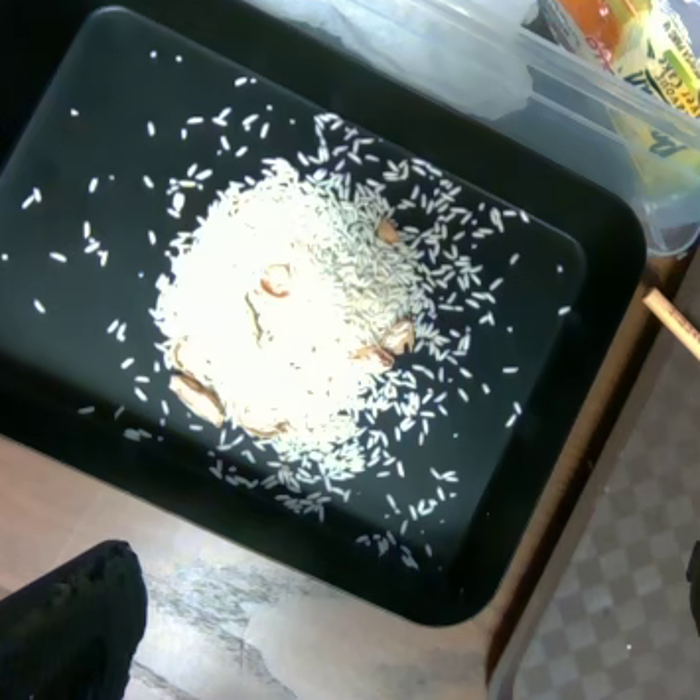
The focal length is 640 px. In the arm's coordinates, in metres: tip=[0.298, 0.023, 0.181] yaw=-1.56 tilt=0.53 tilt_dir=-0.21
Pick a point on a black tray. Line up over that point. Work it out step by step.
Black tray: at (10, 365)
Where the gripper would land: (355, 446)
Offset right in the image ~ -0.146 m
Offset up in the image ~ 0.034 m
Image right, in the arm's axes = (cos(yaw), sin(yaw)) = (cos(-1.56), sin(-1.56)) = (0.011, -1.000)
Image up, in the arm's axes = (-sin(yaw), cos(yaw)) = (1.000, 0.011)
Move = offset right * image right + offset up * image up = -0.146 * (0.011, -1.000) + 0.034 * (1.000, 0.011) = (0.032, 0.146) m
New position = tip + move = (0.298, 0.023) + (0.032, 0.146) = (0.330, 0.169) m
Distance to move = sqrt(0.032**2 + 0.146**2) = 0.149 m
Lined up already (within 0.02 m)? 0.149 >= 0.02, so no
